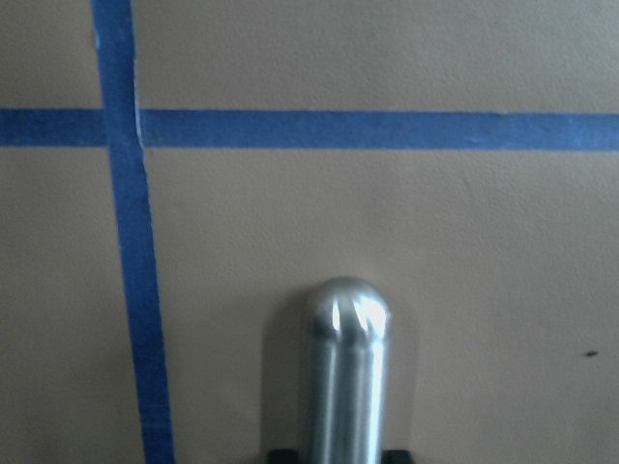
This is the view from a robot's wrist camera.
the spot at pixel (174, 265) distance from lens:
129mm
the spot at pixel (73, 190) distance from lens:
123mm
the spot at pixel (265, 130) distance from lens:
119mm
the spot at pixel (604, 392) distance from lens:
144mm
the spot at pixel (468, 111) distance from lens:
119mm
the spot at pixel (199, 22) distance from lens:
112mm
